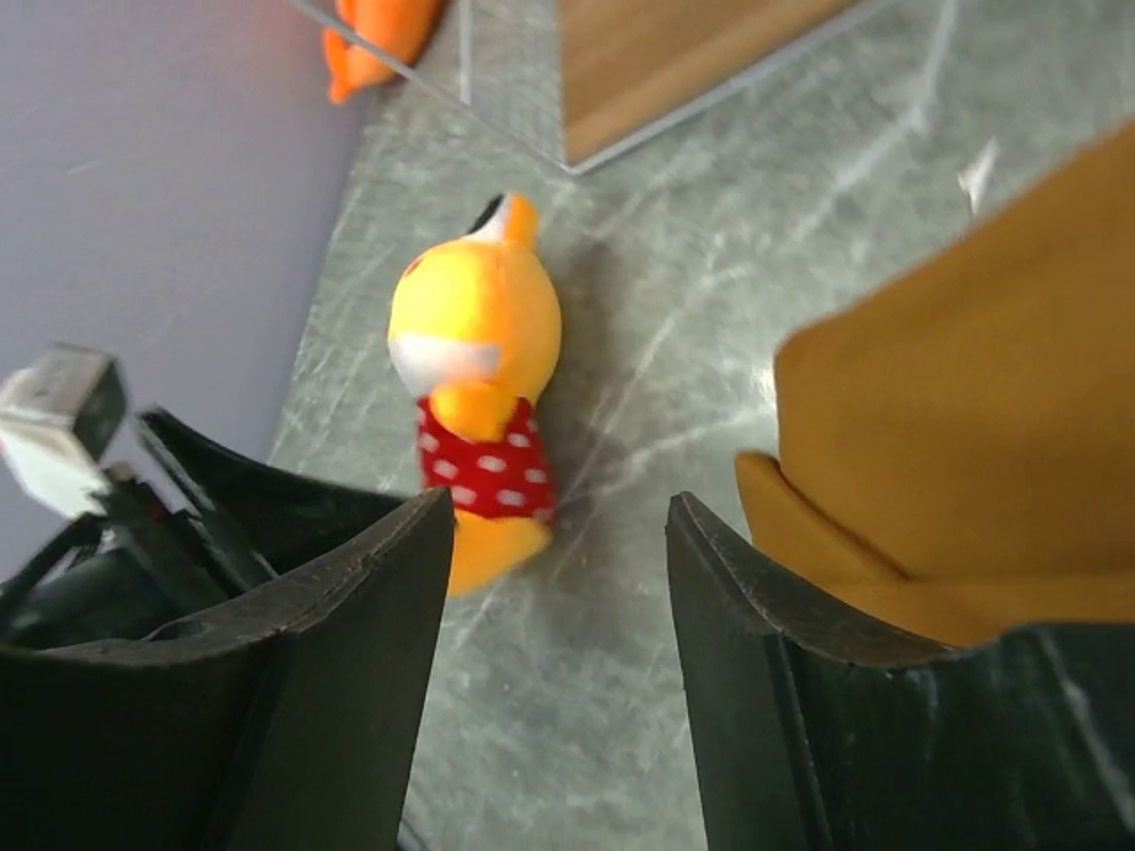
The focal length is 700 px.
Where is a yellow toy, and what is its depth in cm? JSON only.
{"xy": [474, 311], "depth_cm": 31.8}
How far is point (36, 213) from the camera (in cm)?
49.0
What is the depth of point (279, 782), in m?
0.068
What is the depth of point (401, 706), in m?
0.111
